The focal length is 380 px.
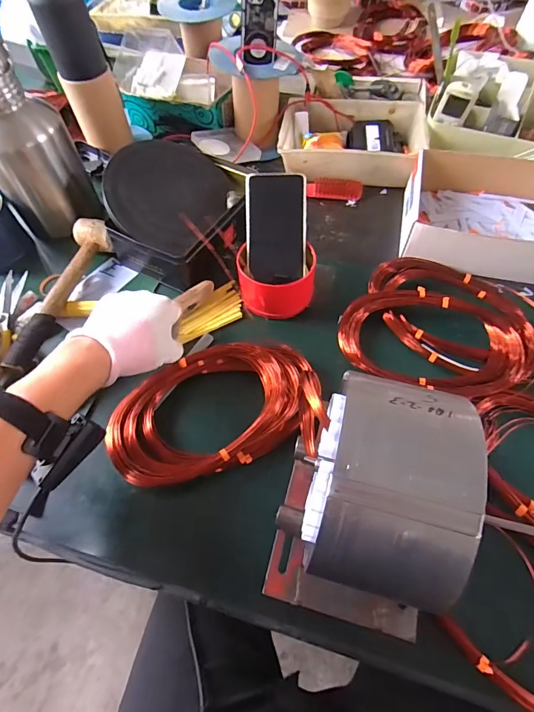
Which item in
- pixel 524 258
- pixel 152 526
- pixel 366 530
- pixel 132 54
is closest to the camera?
pixel 366 530

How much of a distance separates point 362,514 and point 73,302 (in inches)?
18.97

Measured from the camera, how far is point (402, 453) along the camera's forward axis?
0.749 ft

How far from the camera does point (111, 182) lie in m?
0.543

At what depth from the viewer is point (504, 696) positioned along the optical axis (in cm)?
33.0

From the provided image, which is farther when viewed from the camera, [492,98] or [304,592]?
[492,98]

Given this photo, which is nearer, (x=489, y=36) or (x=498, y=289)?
(x=498, y=289)

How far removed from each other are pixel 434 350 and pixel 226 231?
1.125 feet

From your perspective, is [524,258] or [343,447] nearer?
[343,447]

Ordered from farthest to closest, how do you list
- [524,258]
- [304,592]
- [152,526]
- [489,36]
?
[489,36] → [524,258] → [152,526] → [304,592]

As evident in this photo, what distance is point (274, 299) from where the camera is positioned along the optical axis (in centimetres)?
51.1

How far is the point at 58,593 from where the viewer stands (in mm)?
1054

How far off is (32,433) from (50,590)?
1.028m

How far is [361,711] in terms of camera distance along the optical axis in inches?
16.65

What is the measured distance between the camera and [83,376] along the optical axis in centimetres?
34.4

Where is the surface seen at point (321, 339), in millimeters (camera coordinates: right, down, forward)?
(76, -23, 529)

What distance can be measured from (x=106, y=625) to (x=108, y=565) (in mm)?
851

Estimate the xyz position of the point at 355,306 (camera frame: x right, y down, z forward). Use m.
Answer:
(0.118, -0.065, 0.509)

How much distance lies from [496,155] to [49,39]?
74.0cm

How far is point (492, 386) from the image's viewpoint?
1.496 feet

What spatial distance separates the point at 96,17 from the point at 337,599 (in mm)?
1275

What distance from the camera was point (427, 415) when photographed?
247 mm

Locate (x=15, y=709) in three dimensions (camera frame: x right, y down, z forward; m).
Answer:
(-0.607, 0.856, 0.925)
